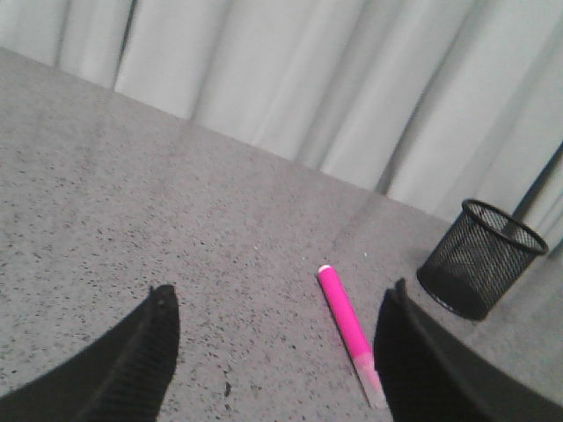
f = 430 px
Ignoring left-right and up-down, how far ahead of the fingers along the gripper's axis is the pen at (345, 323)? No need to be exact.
The pen at (345, 323): 7 inches.
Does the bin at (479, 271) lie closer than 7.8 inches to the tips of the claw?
no
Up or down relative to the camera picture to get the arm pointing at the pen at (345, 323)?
Move the hand down.
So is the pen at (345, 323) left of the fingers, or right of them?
Right!
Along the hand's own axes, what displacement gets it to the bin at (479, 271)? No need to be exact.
It's 8 inches to the right, 6 inches down and 10 inches forward in the gripper's frame.
